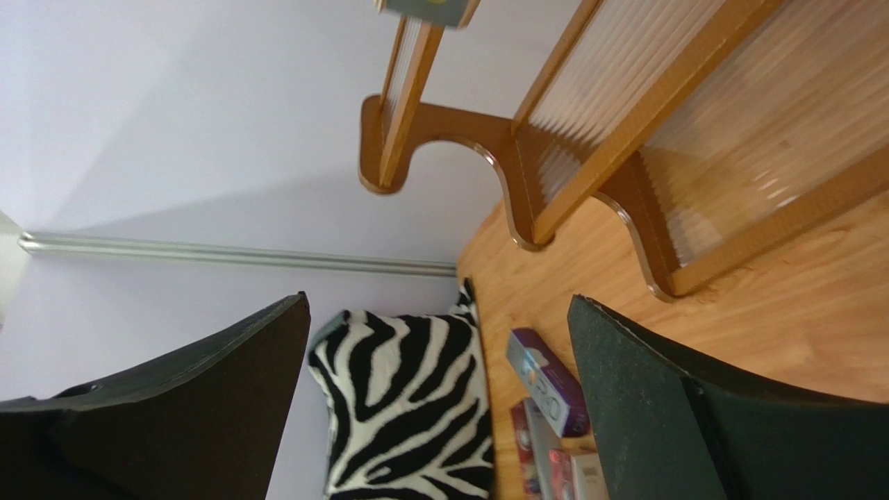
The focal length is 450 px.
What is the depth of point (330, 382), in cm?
91.9
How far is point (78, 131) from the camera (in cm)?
67.0
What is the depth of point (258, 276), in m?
1.039
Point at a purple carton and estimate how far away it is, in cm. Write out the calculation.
Location: (551, 382)
Edges: (530, 394), (567, 369)
Size in the image = √((567 − 530)² + (394 − 369)²) = 45 px
Real size ≈ 6.1 cm
Distance = focal length × real size ÷ size in the image = 450 × 6.1 ÷ 45 = 61.0 cm
